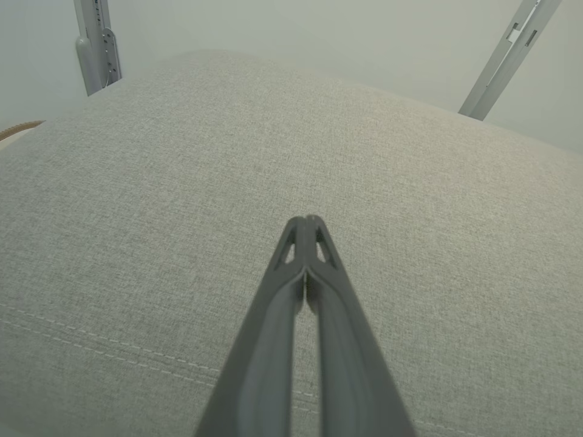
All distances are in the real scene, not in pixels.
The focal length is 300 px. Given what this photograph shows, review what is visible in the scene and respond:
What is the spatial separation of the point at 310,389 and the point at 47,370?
5.93 inches

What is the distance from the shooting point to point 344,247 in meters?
0.217

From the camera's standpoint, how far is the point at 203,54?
0.451 m

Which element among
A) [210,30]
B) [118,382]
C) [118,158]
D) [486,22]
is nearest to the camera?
[118,382]

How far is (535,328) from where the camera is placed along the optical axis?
0.672 ft

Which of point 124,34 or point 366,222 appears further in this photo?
point 124,34

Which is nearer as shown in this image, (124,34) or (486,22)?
(486,22)

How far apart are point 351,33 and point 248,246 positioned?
2.274 feet

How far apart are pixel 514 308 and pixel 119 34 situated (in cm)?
102.8

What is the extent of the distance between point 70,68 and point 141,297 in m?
0.756

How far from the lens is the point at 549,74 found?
0.663 metres

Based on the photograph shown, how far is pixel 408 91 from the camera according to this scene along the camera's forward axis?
0.749m

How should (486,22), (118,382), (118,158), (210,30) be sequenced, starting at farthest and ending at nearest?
(210,30) → (486,22) → (118,158) → (118,382)

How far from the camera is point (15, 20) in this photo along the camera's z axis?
495mm

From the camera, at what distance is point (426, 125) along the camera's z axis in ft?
1.246

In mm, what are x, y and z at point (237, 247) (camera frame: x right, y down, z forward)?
(-37, 20, 202)

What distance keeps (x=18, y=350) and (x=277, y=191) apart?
0.189m

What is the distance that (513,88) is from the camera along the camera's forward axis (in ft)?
2.296

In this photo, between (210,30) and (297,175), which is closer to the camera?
(297,175)

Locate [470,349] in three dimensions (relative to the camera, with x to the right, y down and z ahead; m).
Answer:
(0.116, 0.085, 0.189)

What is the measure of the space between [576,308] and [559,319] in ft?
0.079

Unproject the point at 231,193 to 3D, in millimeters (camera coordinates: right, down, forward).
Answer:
(-47, -20, 230)

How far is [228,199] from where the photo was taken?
0.225 meters
